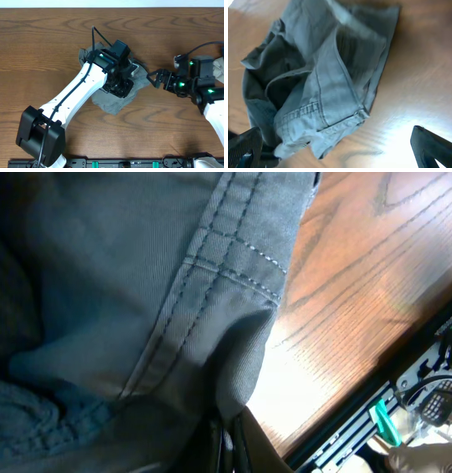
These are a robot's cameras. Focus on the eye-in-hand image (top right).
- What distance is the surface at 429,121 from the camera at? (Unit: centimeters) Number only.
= 19.3
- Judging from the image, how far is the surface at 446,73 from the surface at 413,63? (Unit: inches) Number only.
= 1.5
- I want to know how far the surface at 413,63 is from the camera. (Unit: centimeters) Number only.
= 20.4
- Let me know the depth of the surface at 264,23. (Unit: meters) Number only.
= 0.498
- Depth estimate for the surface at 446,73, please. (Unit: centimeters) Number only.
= 18.1
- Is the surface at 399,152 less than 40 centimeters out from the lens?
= Yes.
